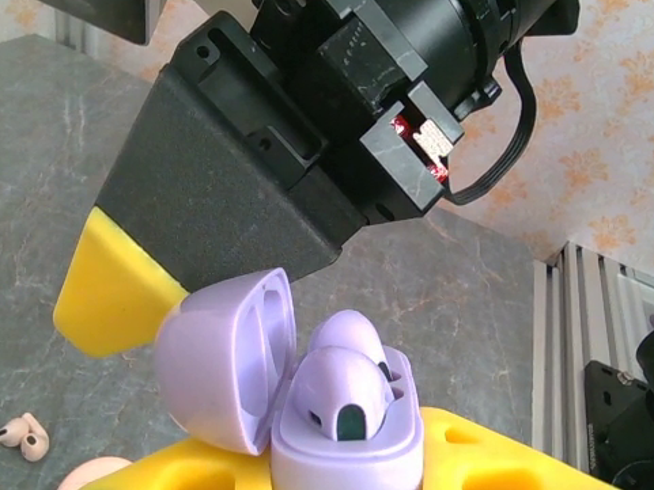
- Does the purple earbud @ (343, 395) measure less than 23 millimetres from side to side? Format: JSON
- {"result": true}
